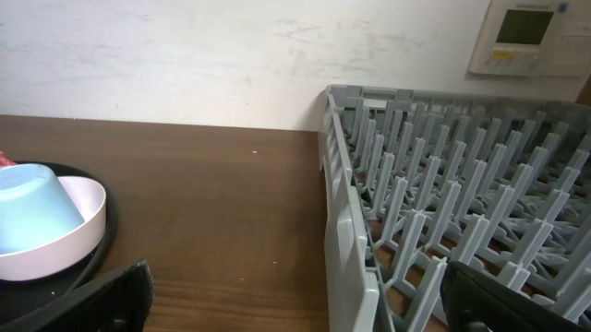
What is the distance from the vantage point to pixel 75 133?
0.558 metres

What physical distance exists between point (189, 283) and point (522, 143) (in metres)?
0.539

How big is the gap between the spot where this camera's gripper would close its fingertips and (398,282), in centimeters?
23.2

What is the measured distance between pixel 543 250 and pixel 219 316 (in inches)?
14.42

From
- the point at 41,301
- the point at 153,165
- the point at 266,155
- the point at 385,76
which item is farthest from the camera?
the point at 385,76

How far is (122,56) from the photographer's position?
0.554m

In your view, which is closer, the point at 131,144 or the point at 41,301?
the point at 41,301

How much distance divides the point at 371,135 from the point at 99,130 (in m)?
0.509

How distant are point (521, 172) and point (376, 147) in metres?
0.159

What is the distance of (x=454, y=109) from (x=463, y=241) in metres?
0.354

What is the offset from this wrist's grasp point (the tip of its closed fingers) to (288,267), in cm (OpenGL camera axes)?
(-0.4, -7.3, -21.7)

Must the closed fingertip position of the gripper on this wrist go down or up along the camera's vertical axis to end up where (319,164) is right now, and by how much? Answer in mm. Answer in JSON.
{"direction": "up", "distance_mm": 35}

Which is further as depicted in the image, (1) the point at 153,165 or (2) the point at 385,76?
(2) the point at 385,76

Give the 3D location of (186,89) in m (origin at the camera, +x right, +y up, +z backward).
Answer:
(-0.206, 0.146, -0.583)

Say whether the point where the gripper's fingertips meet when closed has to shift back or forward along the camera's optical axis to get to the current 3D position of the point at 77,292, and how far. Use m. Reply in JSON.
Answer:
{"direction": "back", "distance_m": 0.026}

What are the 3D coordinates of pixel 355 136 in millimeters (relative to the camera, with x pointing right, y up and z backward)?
(113, 52, -544)

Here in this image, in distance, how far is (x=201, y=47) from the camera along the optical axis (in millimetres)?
543

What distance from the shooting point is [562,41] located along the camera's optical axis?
1.704ft

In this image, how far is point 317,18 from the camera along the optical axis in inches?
20.38

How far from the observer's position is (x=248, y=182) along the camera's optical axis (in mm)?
447

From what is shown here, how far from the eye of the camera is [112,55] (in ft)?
1.816

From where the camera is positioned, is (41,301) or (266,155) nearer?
(41,301)

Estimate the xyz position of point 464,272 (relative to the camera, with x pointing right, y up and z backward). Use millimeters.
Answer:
(48, -30, -84)

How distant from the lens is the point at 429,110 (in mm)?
560

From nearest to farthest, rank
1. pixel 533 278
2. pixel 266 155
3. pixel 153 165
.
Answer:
pixel 533 278, pixel 153 165, pixel 266 155

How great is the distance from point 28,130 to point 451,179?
0.738 metres

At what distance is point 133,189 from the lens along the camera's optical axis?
0.416m
